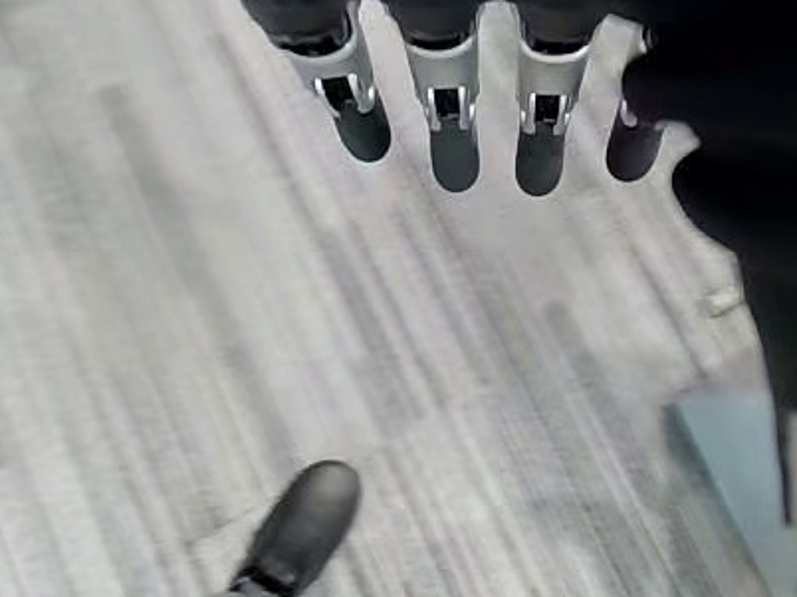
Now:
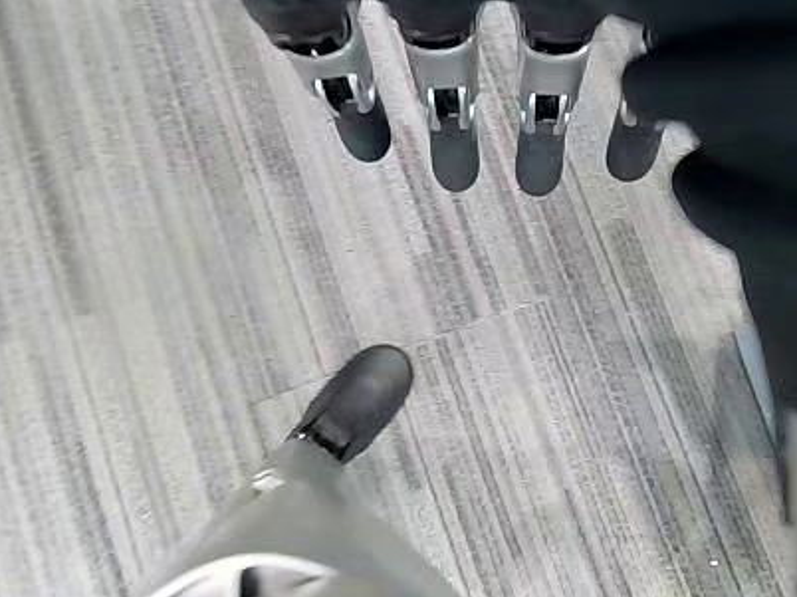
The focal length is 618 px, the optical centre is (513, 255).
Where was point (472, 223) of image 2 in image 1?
[409, 320]
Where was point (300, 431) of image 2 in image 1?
[243, 573]
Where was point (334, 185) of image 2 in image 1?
[260, 298]
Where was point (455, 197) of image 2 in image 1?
[390, 293]
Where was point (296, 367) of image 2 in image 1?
[235, 497]
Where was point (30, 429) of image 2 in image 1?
out of view
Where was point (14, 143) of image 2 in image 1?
out of view
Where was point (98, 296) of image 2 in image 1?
[7, 447]
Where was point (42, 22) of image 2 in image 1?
out of view
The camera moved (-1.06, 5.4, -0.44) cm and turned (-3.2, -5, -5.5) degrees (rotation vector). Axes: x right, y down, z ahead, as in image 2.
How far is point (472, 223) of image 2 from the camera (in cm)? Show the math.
Match in image 1: (409, 320)
Lens distortion: small
Without the rotation = (409, 320) rotated by (3.2, 5, 5.5) degrees = (460, 277)
Parallax in y = 277 - 223 = 54 px
Pixels from centre = 277 - 255 = 22 px
Depth = (focal length × move down - pixels from centre × move ahead) / parallax = (618 × 5.4 - 22 × (-0.44)) / 54 = (3337.2 - (-9.68)) / 54 = 3346.88 / 54 = 62.0 cm
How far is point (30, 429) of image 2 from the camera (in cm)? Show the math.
Match in image 1: out of view, so can't triangulate
Depth by eye ≈ 55.1 cm
